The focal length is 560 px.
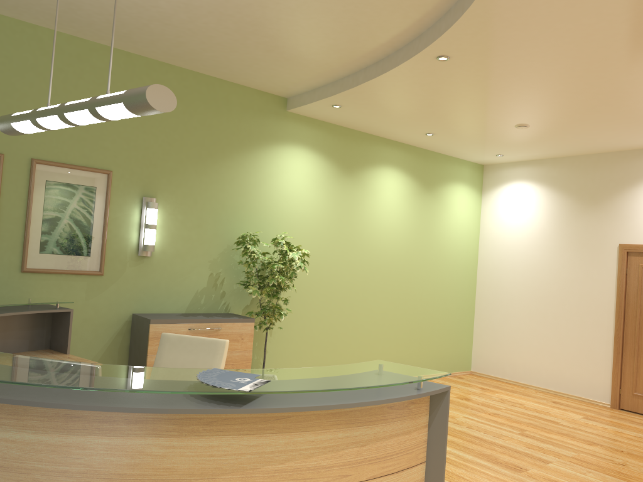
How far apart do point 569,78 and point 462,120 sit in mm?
1697

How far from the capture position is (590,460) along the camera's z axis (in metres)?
5.01

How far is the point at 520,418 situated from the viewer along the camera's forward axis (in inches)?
249

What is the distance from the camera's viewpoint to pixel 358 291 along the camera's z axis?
24.0 ft

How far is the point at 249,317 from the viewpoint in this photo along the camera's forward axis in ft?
19.9

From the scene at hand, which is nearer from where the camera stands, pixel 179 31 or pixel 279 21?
pixel 279 21

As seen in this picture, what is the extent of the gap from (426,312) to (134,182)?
15.2 feet

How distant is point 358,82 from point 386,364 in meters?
3.48

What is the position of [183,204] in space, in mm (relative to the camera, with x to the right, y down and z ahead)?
(-1426, -380, 5763)

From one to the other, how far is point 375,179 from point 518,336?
3.24m

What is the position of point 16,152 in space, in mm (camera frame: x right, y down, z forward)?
(-2629, -765, 4793)

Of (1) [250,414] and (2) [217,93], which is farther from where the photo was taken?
(2) [217,93]

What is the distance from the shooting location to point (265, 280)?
6.21 meters

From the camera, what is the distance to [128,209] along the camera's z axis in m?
5.41

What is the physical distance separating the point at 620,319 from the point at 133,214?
239 inches

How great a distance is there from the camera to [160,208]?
18.4ft

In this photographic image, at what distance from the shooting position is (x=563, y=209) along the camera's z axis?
7885 mm

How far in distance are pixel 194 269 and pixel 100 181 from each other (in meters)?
1.30

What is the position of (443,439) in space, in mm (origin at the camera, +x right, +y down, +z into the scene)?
(569, 926, 2594)

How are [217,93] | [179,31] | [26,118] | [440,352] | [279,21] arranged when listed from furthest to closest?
[440,352]
[217,93]
[179,31]
[279,21]
[26,118]

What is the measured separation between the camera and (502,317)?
335 inches

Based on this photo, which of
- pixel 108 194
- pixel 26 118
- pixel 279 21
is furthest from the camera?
pixel 108 194
